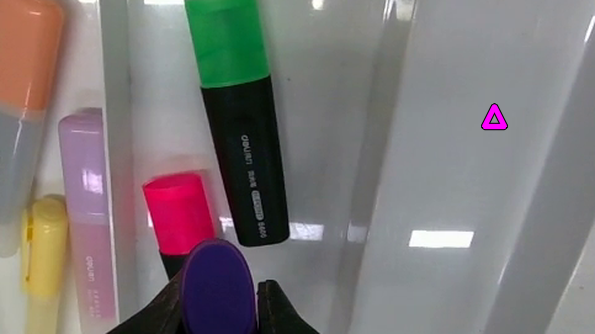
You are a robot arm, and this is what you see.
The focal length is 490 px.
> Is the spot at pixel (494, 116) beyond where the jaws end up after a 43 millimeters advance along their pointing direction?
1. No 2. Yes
2
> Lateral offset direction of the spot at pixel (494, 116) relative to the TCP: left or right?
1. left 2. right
2
